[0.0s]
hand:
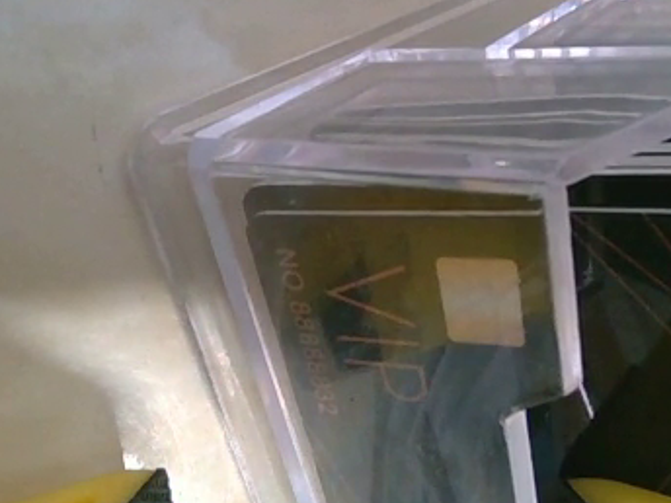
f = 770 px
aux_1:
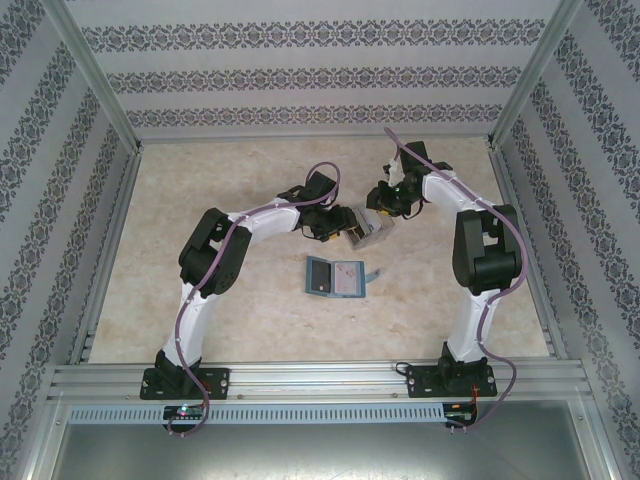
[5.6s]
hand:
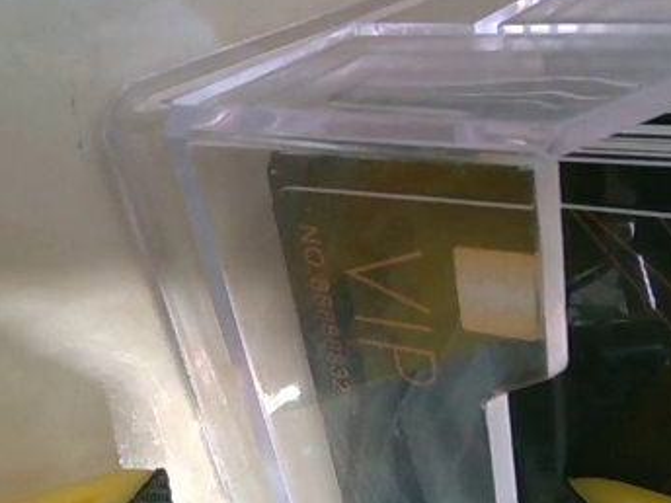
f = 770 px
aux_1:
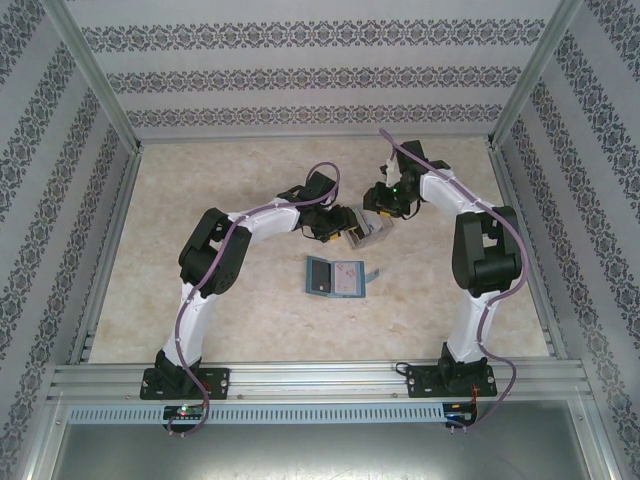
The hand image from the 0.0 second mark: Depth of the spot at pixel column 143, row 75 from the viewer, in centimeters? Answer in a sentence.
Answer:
The spot at pixel column 143, row 75 has a depth from the camera of 8.6 centimeters.
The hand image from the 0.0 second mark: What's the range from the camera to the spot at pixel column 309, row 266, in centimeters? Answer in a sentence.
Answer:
The photo places the spot at pixel column 309, row 266 at a depth of 8.9 centimeters.
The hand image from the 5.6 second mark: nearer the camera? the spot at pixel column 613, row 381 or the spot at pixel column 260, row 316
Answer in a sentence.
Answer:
Comparing how far the spot at pixel column 613, row 381 and the spot at pixel column 260, row 316 are from the camera, the nearer is the spot at pixel column 613, row 381.
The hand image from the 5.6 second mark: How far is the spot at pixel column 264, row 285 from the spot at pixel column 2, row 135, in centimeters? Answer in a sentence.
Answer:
The distance from the spot at pixel column 264, row 285 to the spot at pixel column 2, row 135 is 3.7 centimeters.
